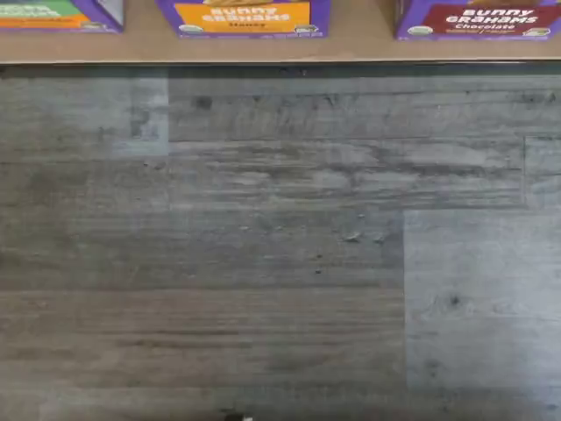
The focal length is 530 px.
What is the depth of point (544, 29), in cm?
45.6
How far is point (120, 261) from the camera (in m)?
0.56
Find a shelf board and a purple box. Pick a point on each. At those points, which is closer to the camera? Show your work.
Shelf board: at (361, 37), depth ≈ 48.7 cm
Purple box: at (269, 19), depth ≈ 43.7 cm
Compare the depths: 43.7 < 48.7
Closer: purple box
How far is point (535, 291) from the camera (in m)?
0.55
